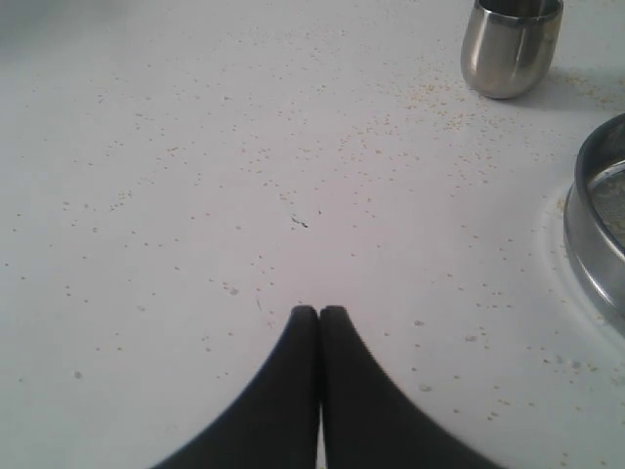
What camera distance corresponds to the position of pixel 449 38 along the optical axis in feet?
1.681

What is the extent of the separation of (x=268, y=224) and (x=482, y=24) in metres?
0.237

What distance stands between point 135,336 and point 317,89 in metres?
0.284

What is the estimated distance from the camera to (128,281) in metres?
0.303

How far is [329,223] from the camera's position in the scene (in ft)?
1.087

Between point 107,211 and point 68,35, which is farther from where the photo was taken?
point 68,35

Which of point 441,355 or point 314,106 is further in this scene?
point 314,106

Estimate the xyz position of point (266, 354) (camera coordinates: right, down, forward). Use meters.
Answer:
(-0.025, 0.077, 0.264)

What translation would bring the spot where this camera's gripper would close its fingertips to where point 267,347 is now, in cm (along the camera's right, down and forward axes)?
(-2.6, 4.3, 14.7)

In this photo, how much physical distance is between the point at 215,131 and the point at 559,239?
0.916 feet

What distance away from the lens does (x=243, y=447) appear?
0.063m

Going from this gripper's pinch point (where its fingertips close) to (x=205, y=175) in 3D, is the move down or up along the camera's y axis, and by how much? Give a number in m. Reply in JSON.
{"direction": "up", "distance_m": 0.061}

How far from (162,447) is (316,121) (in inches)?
11.01

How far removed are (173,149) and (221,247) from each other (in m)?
0.124

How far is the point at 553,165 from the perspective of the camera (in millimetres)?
364

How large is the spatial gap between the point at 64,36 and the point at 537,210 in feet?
1.789

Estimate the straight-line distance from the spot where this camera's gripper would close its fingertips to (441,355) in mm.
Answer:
161

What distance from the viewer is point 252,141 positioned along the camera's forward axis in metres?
0.405

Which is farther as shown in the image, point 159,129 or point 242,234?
point 159,129

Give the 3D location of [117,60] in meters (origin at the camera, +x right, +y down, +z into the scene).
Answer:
(-0.208, -0.164, 0.521)

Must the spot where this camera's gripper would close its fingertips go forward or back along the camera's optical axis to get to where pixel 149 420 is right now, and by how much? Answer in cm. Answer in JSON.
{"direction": "forward", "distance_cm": 12.2}

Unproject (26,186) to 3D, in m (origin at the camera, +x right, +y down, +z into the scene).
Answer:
(-0.220, -0.021, 0.375)

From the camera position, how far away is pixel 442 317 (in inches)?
10.82

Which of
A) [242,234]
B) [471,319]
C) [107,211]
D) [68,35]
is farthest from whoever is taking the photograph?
[68,35]

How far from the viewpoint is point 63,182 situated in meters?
0.377

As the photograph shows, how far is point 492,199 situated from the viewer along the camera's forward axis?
1.118ft

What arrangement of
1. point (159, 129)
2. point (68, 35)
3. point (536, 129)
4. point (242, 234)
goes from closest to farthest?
point (242, 234), point (536, 129), point (159, 129), point (68, 35)
